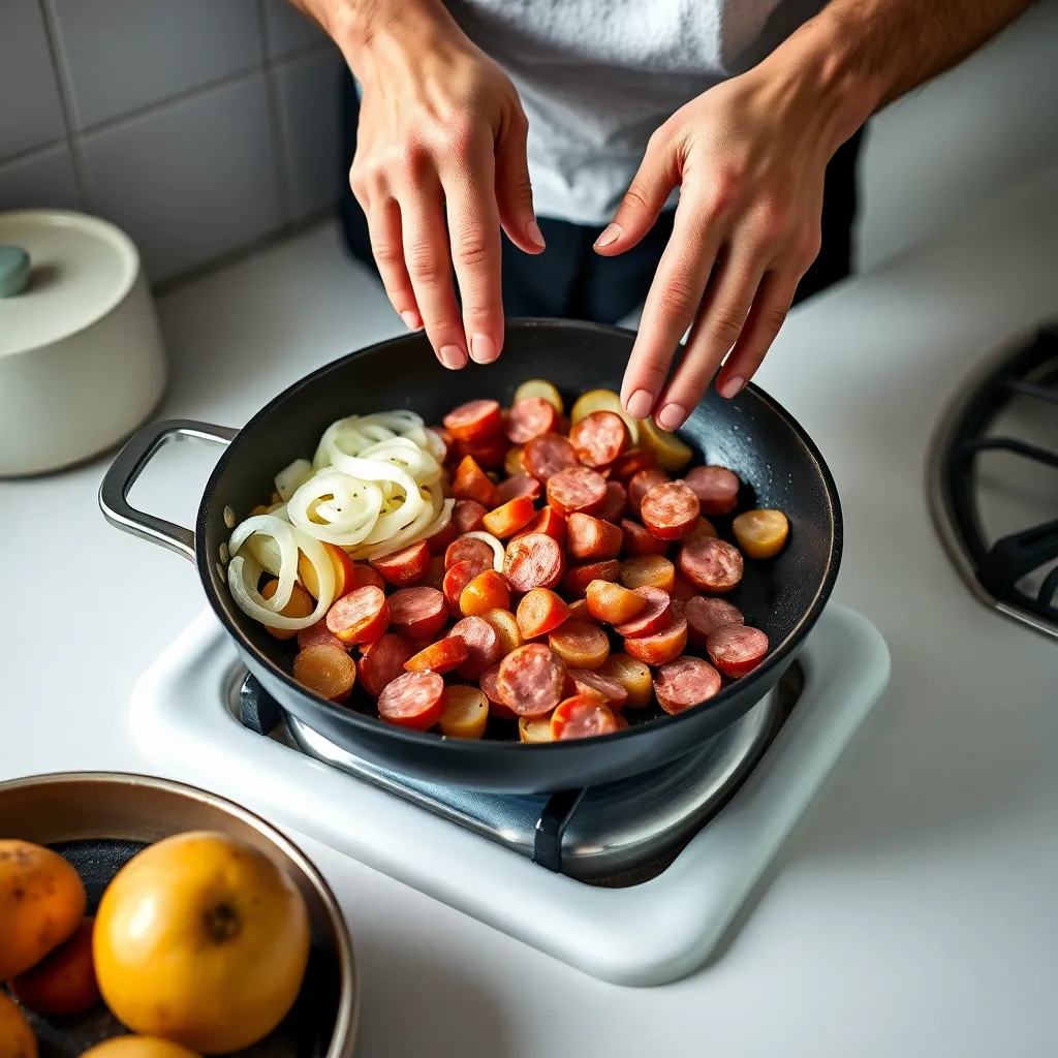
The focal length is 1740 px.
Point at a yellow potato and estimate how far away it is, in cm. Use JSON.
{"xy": [604, 405], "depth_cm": 84.6}
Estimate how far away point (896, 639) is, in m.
0.801
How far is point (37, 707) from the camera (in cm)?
75.6
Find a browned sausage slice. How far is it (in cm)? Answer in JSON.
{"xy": [685, 684], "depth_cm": 72.7}
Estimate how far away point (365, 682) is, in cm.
72.6
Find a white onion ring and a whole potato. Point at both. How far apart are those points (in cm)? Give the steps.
White onion ring: at (259, 604), depth ≈ 74.0 cm
Whole potato: at (61, 977), depth ≈ 60.7 cm
Difference across the image ≈ 13.4 cm
Depth difference = 74.0 − 60.7 = 13.3 cm
Total distance = √(difference across the image² + depth difference²) = √(13.4² + 13.3²) = 18.9 cm
